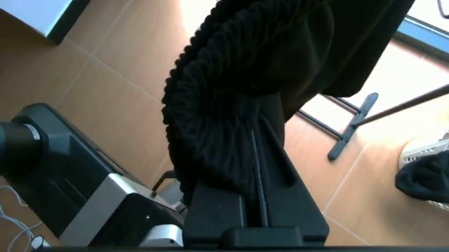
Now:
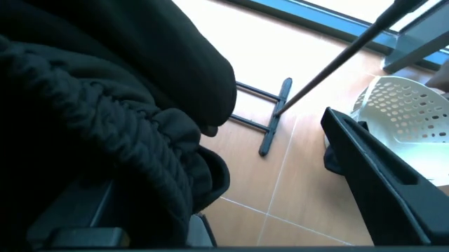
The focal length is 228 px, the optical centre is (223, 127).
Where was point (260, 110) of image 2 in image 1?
[338, 118]
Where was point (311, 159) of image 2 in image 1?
[379, 175]
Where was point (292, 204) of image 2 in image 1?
[349, 211]
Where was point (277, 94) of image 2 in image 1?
[359, 106]
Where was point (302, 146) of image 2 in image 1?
[372, 161]
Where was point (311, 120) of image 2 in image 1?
[389, 140]
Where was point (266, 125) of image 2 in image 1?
[341, 133]
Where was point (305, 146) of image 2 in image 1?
[376, 162]
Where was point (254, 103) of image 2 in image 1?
[333, 110]
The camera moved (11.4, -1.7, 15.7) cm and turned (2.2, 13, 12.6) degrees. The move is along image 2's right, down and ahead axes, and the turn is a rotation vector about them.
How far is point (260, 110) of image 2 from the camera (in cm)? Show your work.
Same point in image 1: (338, 118)
Lens distortion: small
Corrected for the turn = (338, 118) rotated by (-2.2, -13, -12.6) degrees = (276, 110)
Parallax in x = 276 - 260 = 16 px
Pixels from centre = 276 - 223 = 53 px
Depth = (focal length · move right - pixels from centre · move ahead) / parallax = (228 · 11.4 - 53 · 15.7) / 16 = (2599.2 - 832.1) / 16 = 1767.1 / 16 = 110.4 cm
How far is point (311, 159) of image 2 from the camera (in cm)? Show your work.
Same point in image 1: (379, 175)
Lens distortion: small
Corrected for the turn = (379, 175) rotated by (-2.2, -13, -12.6) degrees = (320, 152)
Parallax in x = 320 - 311 = 9 px, too small to triangulate
Estimated depth ≈ 107.6 cm
